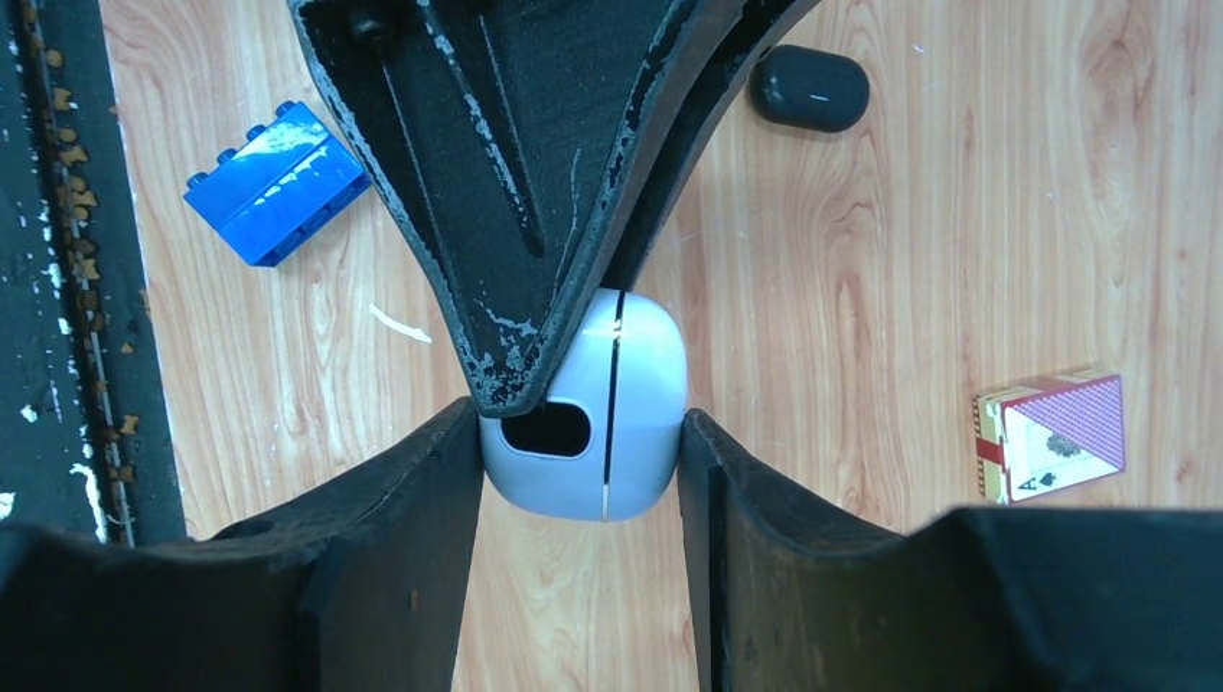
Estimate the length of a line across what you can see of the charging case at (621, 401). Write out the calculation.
True span: about 5.1 cm
Edges: (522, 508), (682, 337)
Span in the image = sqrt((682 - 522)^2 + (508 - 337)^2) = 234 px
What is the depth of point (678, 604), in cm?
35.6
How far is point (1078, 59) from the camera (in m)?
0.373
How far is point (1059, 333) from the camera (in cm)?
39.1
